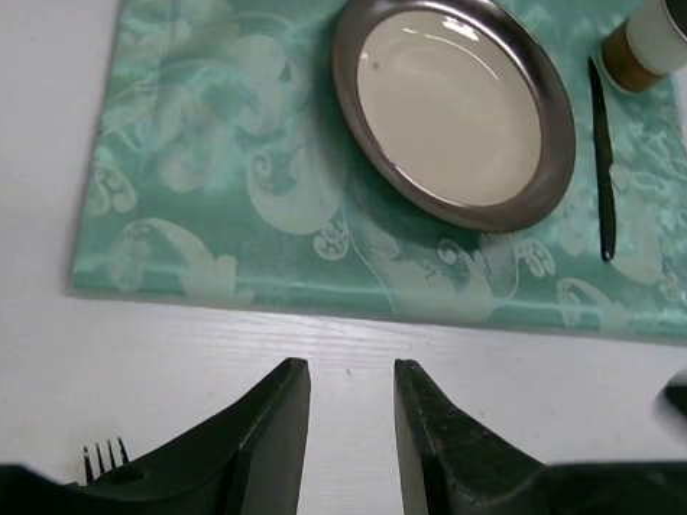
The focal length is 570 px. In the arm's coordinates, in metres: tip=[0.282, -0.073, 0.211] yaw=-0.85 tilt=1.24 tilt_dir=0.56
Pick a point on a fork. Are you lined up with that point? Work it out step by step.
Fork: at (120, 444)
Where the gripper would land if lowered vertically: (213, 435)
Gap right in the picture ≈ -0.050 m
Gap up in the picture ≈ -0.007 m
Picture right, in the arm's axes = (cos(yaw), sin(yaw)) = (cos(-0.85), sin(-0.85)) = (0.660, -0.751)
Picture up, in the arm's axes = (-sin(yaw), cos(yaw)) = (0.751, 0.660)
Move = gap right × picture right + gap up × picture up = -0.050 × (0.660, -0.751) + (-0.007) × (0.751, 0.660) = (-0.038, 0.033) m
Target = tip + move = (0.282, -0.073) + (-0.038, 0.033) = (0.244, -0.040) m
Length of the move = √((-0.038)² + 0.033²) = 0.050 m
Lined up (within 0.02 m)? 0.050 ≥ 0.02, so no
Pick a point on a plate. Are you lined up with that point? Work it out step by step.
Plate: at (454, 100)
Where the gripper would land if lowered vertically: (213, 435)
Gap right in the picture ≈ 0.169 m
Gap up in the picture ≈ 0.268 m
Picture right, in the arm's axes = (cos(yaw), sin(yaw)) = (cos(-0.85), sin(-0.85)) = (0.660, -0.751)
Picture up, in the arm's axes = (-sin(yaw), cos(yaw)) = (0.751, 0.660)
Move = gap right × picture right + gap up × picture up = 0.169 × (0.660, -0.751) + 0.268 × (0.751, 0.660) = (0.313, 0.050) m
Target = tip + move = (0.282, -0.073) + (0.313, 0.050) = (0.595, -0.023) m
Length of the move = √(0.313² + 0.050²) = 0.317 m
Lined up (within 0.02 m)? 0.317 ≥ 0.02, so no
